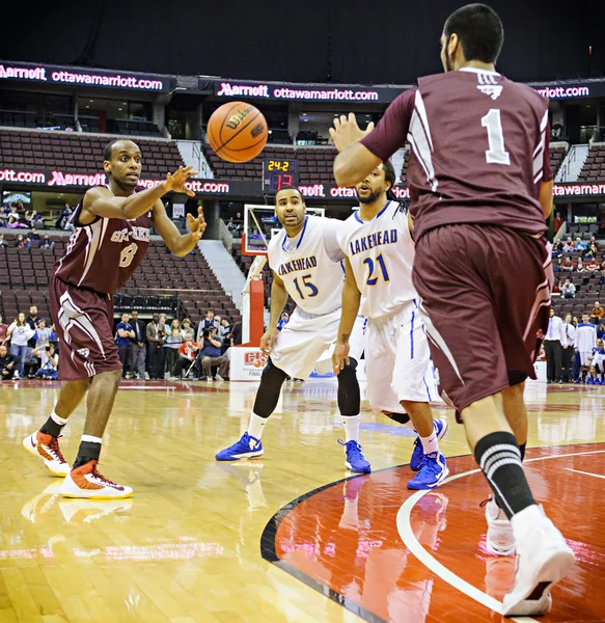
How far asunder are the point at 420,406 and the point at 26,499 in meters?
2.28

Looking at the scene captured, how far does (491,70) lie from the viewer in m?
2.81

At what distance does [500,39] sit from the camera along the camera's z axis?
2828 millimetres

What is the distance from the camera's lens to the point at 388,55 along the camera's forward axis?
37.8 metres

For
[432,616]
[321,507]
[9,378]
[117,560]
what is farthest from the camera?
[9,378]

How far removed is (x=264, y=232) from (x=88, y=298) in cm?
2059

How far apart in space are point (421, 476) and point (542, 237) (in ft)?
7.87

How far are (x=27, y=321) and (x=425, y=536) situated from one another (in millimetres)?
17574

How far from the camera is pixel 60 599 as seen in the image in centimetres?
252

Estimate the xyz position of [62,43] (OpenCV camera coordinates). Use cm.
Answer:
(-1074, -1201, 3547)

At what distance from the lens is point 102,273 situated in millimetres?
4773

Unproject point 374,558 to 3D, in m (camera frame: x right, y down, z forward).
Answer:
(0.28, 0.96, 3.08)

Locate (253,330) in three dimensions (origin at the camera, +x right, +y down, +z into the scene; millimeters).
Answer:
(-1059, 417, 17188)

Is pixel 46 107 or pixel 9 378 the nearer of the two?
pixel 9 378

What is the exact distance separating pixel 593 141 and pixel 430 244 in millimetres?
35875

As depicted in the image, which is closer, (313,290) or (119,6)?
(313,290)

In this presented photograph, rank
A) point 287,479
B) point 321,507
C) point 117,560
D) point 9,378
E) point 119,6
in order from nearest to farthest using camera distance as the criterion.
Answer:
point 117,560 → point 321,507 → point 287,479 → point 9,378 → point 119,6

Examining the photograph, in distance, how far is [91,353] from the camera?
464 cm

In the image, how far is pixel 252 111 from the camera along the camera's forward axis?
30.3ft

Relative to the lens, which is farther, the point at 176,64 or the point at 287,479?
the point at 176,64

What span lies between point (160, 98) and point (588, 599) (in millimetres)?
36152

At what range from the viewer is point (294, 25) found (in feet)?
123

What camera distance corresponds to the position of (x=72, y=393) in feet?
16.1
